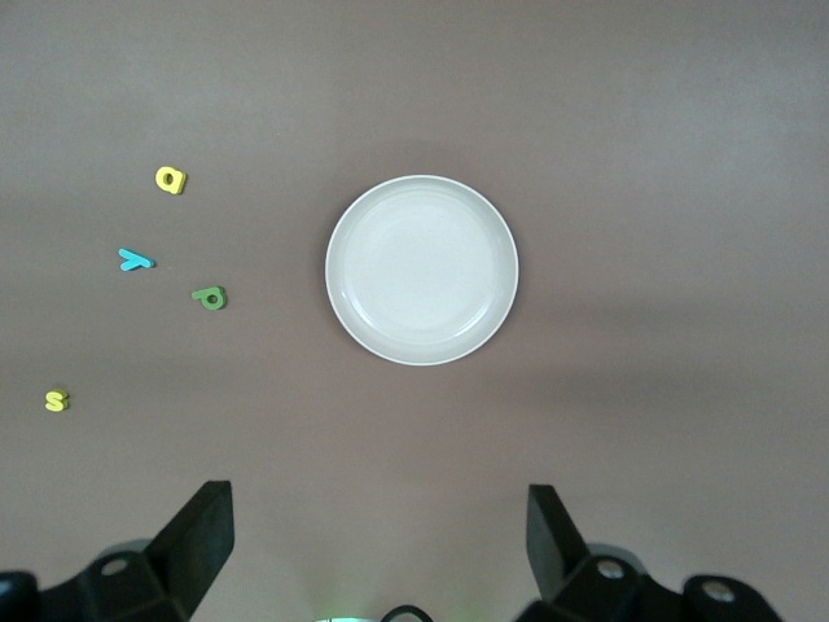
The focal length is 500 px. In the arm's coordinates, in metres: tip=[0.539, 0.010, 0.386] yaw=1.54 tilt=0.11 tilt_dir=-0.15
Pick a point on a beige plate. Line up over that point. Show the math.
Beige plate: pixel (421, 271)
Going straight down, the gripper lands at: (408, 288)
Gap right in the image ~ 0.014 m
Gap up in the image ~ 0.018 m
Image right, in the arm's axes = (cos(yaw), sin(yaw)) = (cos(1.54), sin(1.54)) = (0.031, 1.000)
Image up, in the arm's axes = (-sin(yaw), cos(yaw)) = (-1.000, 0.031)
Move = gap right * image right + gap up * image up = 0.014 * (0.031, 1.000) + 0.018 * (-1.000, 0.031) = (-0.018, 0.015) m
New position = tip + move = (0.539, 0.010) + (-0.018, 0.015) = (0.521, 0.025) m
Length of the move = sqrt((-0.018)**2 + 0.015**2) = 0.023 m
Lined up to begin with (within 0.02 m)? 0.023 >= 0.02, so no
